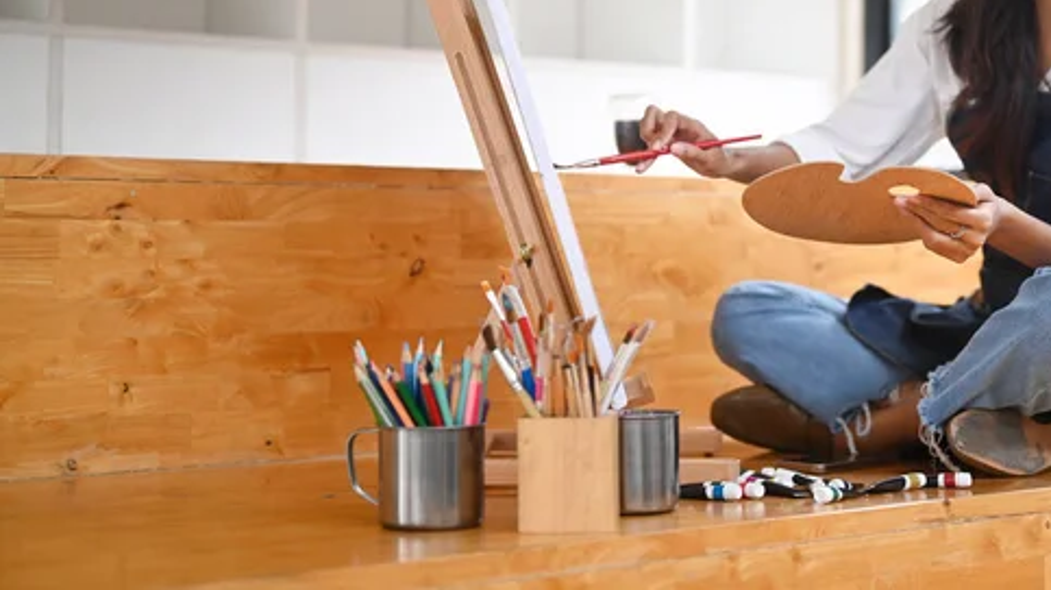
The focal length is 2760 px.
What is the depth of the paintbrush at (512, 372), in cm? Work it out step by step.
Edges: (483, 327), (534, 418)
Actual span across the view ≈ 9.1 cm
Apparent span = √((534 - 483)² + (418 - 327)²) = 104 px
Distance = focal length · actual span / apparent span = 2760 · 9.1 / 104 = 241.5 cm
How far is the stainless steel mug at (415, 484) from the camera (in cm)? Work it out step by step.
Edges: (347, 475), (484, 475)
Actual span across the view ≈ 11.8 cm
Apparent span = 484 - 347 = 137 px
Distance = focal length · actual span / apparent span = 2760 · 11.8 / 137 = 237.7 cm
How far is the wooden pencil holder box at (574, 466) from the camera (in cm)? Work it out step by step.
Edges: (568, 418), (568, 534)
Actual span across the view ≈ 9.9 cm
Apparent span = 534 - 418 = 116 px
Distance = focal length · actual span / apparent span = 2760 · 9.9 / 116 = 235.6 cm
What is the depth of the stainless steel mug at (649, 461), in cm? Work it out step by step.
Edges: (649, 409), (649, 514)
Actual span across the view ≈ 9.4 cm
Apparent span = 514 - 409 = 105 px
Distance = focal length · actual span / apparent span = 2760 · 9.4 / 105 = 247.1 cm
